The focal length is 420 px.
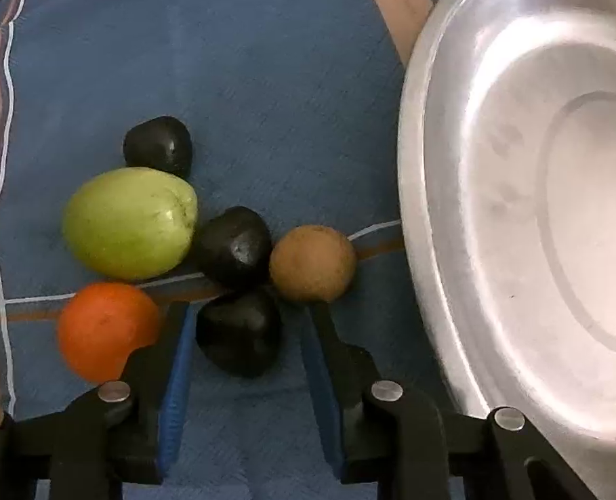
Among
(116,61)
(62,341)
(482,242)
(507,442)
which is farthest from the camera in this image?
(116,61)

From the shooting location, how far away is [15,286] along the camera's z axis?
0.489 feet

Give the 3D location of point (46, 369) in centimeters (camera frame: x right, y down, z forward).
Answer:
(-10.4, 5.3, 14.1)

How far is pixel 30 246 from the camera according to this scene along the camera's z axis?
0.501 feet

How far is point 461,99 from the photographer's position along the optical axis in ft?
0.464

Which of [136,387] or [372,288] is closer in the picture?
[136,387]

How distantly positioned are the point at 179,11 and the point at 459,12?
128mm

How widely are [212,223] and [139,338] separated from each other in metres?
0.044

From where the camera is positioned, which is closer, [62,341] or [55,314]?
[62,341]

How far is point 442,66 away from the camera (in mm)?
127

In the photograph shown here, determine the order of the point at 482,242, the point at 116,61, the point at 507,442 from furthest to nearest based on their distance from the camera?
the point at 116,61 > the point at 482,242 > the point at 507,442

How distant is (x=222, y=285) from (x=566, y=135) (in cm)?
15.1

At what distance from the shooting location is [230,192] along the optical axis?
151mm

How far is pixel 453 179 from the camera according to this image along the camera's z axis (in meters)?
0.137

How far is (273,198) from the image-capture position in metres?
0.149

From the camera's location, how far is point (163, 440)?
0.233 ft

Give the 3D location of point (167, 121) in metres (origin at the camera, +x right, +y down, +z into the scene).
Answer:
(-0.051, -0.047, 0.142)

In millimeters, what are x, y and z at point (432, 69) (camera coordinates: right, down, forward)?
(42, -57, 122)

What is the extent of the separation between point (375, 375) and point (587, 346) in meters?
0.098

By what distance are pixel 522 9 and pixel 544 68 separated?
28 millimetres

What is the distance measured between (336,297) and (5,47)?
0.772 ft

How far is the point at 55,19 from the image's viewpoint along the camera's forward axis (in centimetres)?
17.6
